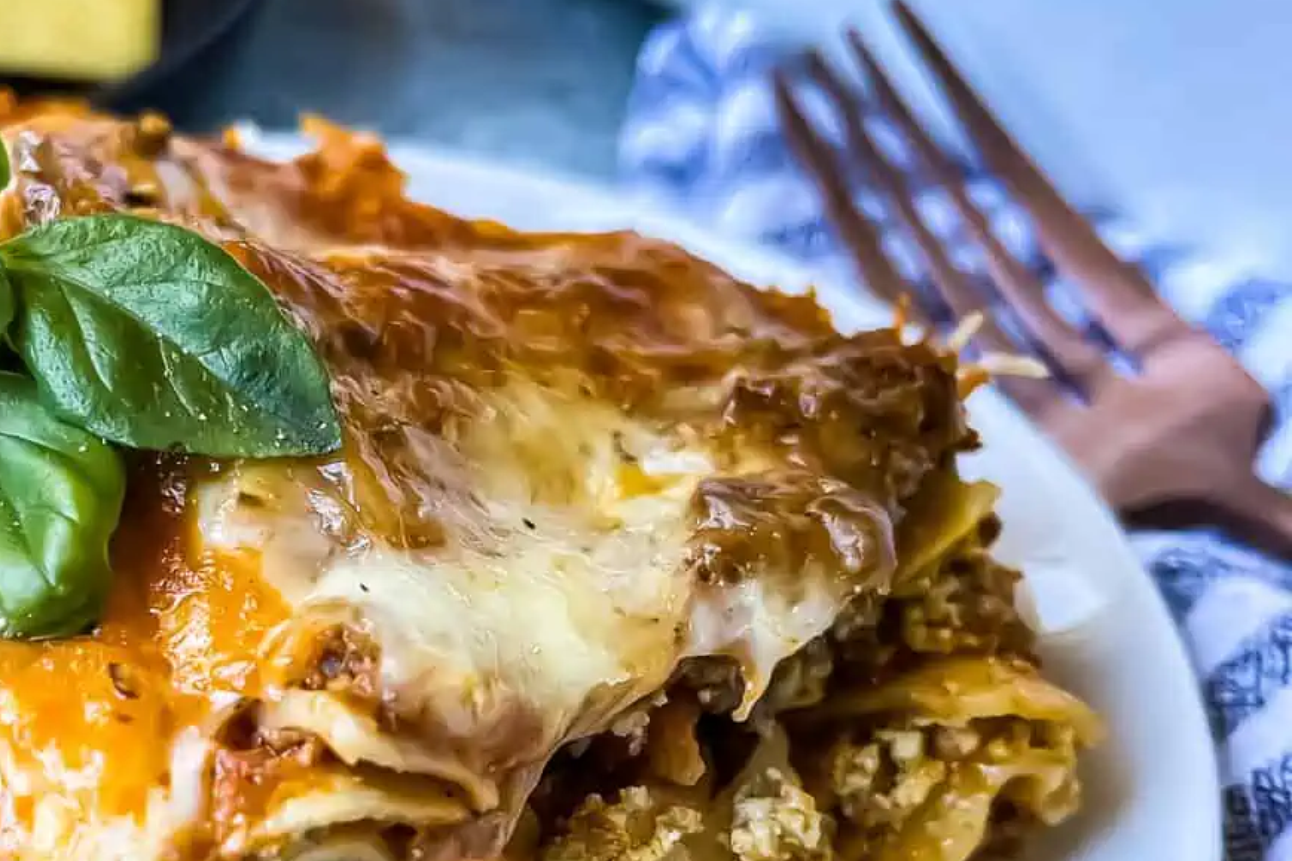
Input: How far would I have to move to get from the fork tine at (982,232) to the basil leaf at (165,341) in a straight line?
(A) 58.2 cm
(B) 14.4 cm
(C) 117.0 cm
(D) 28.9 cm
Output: B
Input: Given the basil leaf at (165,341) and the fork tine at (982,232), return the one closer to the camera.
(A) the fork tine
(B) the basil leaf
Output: B
